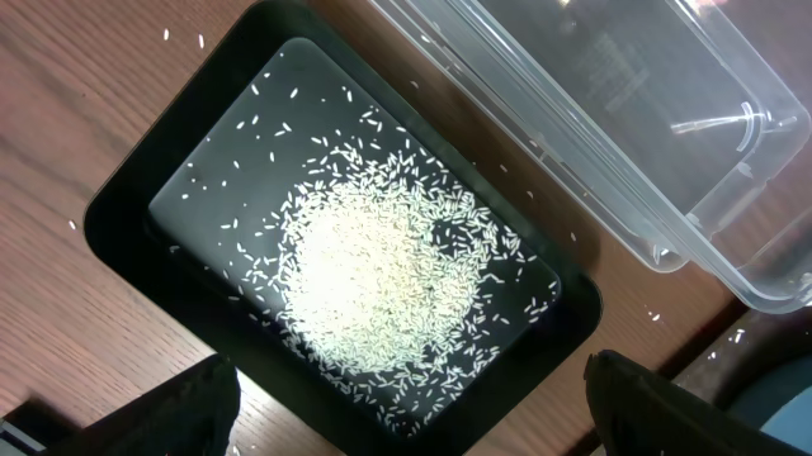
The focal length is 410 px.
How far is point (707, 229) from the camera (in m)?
0.278
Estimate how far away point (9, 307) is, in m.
0.282
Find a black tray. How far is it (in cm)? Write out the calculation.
Location: (131, 233)
Edge pixels: (170, 105), (522, 398)
Apparent span = sqrt((522 - 170)^2 + (398 - 105)^2) = 458 px
True span ≈ 27.8 cm
Depth = focal length * true span / apparent span = 410 * 27.8 / 458 = 24.9 cm
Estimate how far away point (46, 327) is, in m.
0.285
